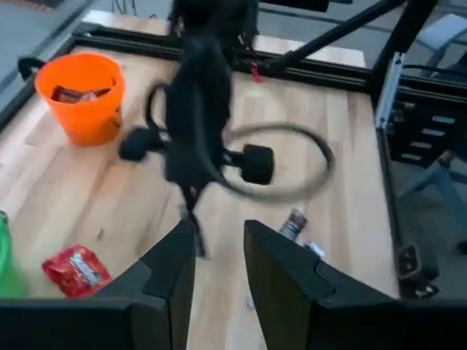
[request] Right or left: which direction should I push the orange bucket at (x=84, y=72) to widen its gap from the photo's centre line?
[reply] left
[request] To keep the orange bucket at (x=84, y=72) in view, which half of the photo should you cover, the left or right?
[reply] right
